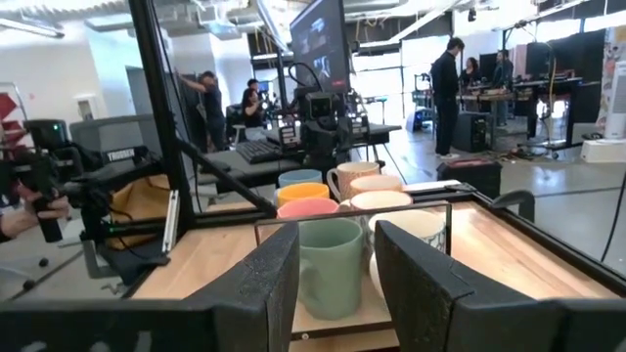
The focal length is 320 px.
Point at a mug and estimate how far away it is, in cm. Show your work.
Location: (331, 236)
Edge pixels: (330, 319), (331, 219)
Span in pixels = √((331 - 330)² + (319 - 219)²) = 100 px
True span ≈ 11.9 cm
Distance = focal length · true span / span in pixels = 320 · 11.9 / 100 = 38.1 cm
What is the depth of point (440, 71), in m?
3.753
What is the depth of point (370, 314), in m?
0.370
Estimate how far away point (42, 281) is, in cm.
214.3
